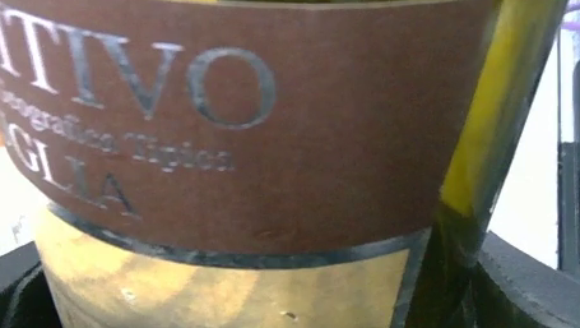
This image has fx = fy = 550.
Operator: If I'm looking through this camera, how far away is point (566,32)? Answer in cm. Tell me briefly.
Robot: About 49.3 centimetres.
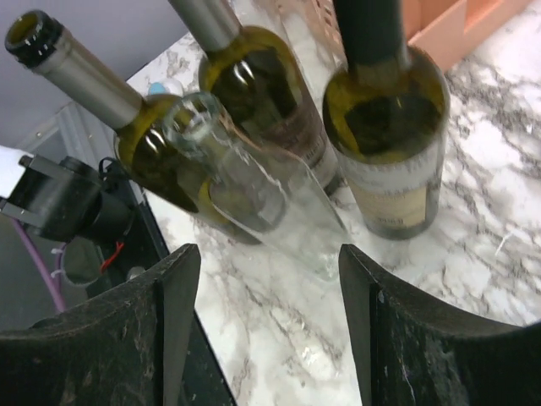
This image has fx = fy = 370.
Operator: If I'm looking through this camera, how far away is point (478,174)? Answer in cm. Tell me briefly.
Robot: About 35.7 centimetres.
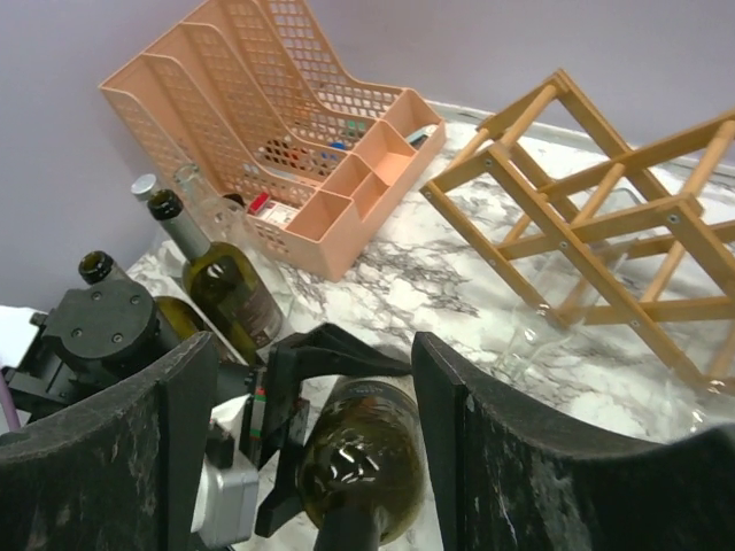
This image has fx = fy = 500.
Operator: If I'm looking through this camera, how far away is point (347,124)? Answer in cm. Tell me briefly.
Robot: About 81.6 centimetres.
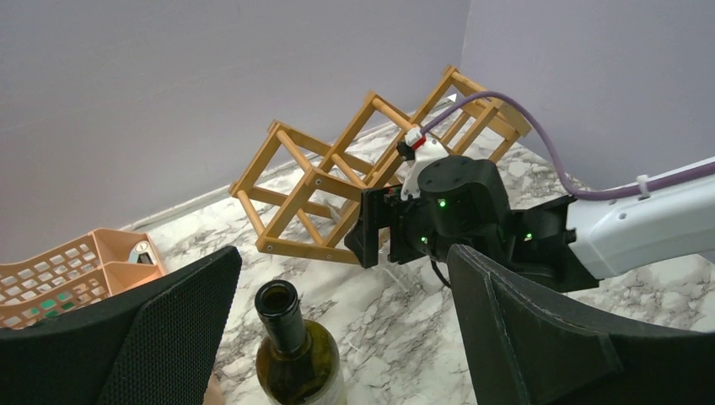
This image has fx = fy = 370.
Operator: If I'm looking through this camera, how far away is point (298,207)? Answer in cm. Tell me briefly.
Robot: About 44.0 centimetres.
